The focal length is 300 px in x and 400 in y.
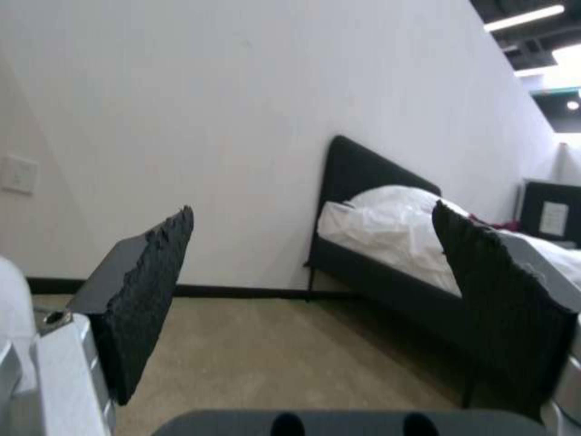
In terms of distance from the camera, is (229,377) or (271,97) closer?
(229,377)

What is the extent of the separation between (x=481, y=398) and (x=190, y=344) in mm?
1094

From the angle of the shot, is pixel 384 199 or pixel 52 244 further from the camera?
pixel 384 199

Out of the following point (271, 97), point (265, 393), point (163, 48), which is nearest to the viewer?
point (265, 393)

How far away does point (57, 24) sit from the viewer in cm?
103.5

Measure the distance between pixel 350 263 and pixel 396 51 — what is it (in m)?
1.28

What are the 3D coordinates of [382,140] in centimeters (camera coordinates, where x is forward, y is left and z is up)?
(216.5, -66.9, 44.9)

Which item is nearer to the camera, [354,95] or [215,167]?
[215,167]

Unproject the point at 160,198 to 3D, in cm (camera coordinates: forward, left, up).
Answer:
(133.9, 59.4, 8.0)

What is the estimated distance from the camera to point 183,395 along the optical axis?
84.3cm

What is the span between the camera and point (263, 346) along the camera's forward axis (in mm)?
1213

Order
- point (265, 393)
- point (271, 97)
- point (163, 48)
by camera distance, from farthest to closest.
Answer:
point (271, 97)
point (163, 48)
point (265, 393)

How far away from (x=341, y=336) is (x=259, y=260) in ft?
1.81

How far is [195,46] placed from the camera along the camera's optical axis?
1326 mm

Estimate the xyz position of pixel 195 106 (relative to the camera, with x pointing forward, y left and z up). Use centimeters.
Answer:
(137.2, 44.8, 40.4)

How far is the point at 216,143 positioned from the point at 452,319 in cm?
119.8

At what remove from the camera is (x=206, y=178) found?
4.766ft

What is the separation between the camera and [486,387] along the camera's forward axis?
1102mm

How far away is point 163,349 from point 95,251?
475mm

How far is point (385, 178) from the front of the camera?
6.999 ft

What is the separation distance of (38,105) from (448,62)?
2788 millimetres

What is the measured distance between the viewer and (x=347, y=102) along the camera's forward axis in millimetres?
1924

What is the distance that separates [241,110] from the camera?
151.2cm
